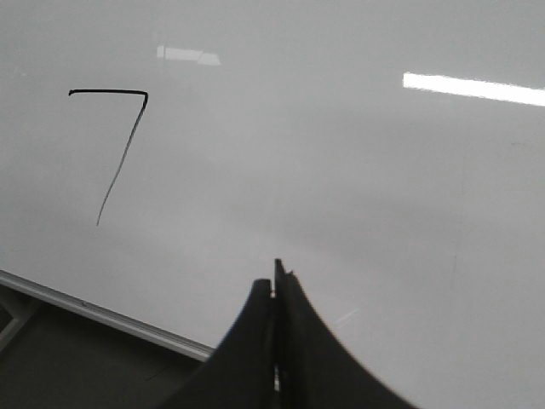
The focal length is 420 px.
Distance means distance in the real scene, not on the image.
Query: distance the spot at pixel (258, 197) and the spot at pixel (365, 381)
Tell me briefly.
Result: Best guess: 31.5cm.
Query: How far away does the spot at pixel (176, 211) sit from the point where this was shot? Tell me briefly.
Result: The spot at pixel (176, 211) sits about 41.7cm away.
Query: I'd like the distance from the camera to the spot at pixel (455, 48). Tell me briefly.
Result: It's roughly 30.0cm from the lens.
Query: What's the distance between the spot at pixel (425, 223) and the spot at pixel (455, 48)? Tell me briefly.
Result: 13.1cm or so.
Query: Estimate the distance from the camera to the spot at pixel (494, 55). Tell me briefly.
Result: I'd say 29.2cm.
